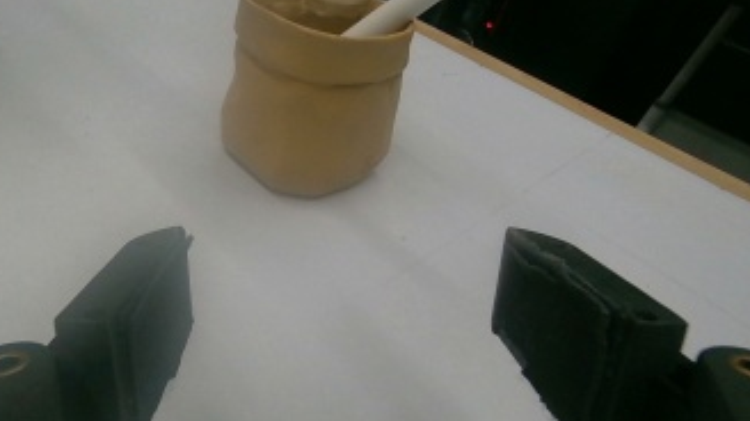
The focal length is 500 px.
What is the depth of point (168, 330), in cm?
8.5
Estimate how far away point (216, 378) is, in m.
0.158
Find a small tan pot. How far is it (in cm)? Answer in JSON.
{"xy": [316, 88], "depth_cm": 19.8}
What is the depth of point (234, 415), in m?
0.150
